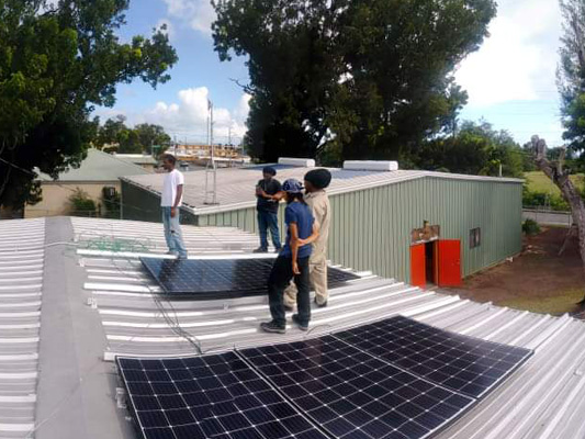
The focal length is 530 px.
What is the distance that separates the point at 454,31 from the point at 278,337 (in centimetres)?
2899

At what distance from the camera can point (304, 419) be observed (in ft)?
10.1

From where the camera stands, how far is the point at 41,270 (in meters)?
5.93

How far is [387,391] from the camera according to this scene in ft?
12.3

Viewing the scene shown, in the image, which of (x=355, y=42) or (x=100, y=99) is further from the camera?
(x=355, y=42)

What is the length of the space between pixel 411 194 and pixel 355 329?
45.3ft

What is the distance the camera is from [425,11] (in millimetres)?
29826

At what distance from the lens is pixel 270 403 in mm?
3254

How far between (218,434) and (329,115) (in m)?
28.1

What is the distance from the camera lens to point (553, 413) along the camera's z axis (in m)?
4.03

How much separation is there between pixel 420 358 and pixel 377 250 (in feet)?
40.2

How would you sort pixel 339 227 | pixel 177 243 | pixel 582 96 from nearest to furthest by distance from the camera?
pixel 177 243, pixel 339 227, pixel 582 96

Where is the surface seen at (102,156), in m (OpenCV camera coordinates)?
(-13.35, -4.45, 35.29)

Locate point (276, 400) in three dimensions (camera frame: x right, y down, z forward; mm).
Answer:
(-114, 1129, 3315)

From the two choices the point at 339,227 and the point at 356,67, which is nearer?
the point at 339,227

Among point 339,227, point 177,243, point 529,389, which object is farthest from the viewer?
point 339,227

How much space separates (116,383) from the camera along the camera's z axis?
3316mm

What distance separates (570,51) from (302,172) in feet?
51.9

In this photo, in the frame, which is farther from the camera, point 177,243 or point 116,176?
point 116,176

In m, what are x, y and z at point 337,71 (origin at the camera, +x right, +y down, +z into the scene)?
(2.39, -8.35, 30.67)

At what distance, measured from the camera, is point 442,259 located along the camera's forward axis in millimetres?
20680

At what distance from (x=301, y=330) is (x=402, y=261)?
1364cm

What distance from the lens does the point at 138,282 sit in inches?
227
